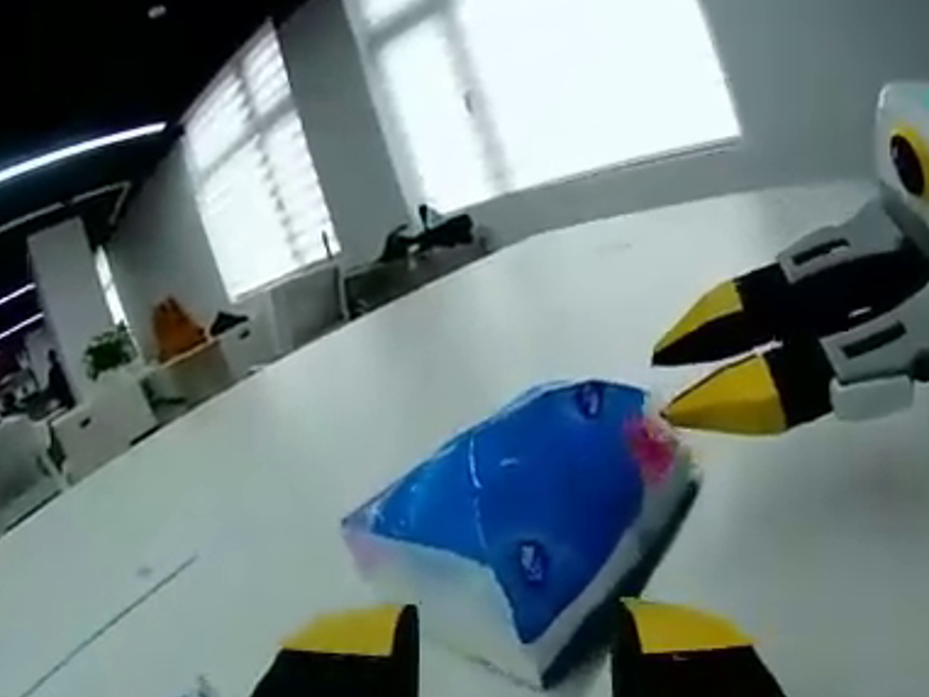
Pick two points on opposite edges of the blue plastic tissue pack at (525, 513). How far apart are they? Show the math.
Real size ≈ 8.2 cm
Endpoints: (466, 431), (597, 611)
Size in pixels = √((597 − 466)² + (611 − 431)²) = 223 px
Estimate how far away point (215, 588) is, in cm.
26.2
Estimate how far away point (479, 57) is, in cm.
228.2
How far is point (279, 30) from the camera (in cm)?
277.2
